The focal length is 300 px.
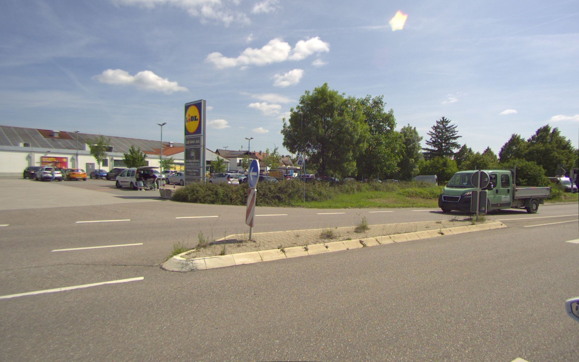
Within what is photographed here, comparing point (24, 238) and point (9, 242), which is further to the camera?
point (24, 238)

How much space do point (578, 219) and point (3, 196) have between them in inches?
1052

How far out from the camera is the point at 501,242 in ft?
23.2

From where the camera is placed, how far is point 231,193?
1648 centimetres

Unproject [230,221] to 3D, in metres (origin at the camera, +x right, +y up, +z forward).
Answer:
(-2.00, -1.19, 9.69)

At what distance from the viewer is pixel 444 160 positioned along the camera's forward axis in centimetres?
5967

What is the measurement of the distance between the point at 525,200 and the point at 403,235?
42.4ft

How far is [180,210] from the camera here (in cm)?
1195

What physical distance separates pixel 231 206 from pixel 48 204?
302 inches

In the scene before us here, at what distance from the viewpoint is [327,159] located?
2204 cm

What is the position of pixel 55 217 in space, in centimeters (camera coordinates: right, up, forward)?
(-753, -107, 947)

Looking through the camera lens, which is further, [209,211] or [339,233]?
[209,211]

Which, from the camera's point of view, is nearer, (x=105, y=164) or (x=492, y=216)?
(x=492, y=216)

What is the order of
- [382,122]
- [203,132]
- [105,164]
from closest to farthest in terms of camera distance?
1. [203,132]
2. [382,122]
3. [105,164]

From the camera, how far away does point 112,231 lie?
759 centimetres

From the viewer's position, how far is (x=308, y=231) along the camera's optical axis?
7115 mm

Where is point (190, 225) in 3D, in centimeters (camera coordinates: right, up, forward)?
(-297, -120, 870)

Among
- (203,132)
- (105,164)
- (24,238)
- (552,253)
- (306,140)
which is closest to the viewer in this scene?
(552,253)

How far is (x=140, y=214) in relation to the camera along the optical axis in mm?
10604

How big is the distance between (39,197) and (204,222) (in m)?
12.1

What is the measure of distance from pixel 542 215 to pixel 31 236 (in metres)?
18.6

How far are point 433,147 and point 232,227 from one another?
267 ft

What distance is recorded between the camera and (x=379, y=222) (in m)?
9.28
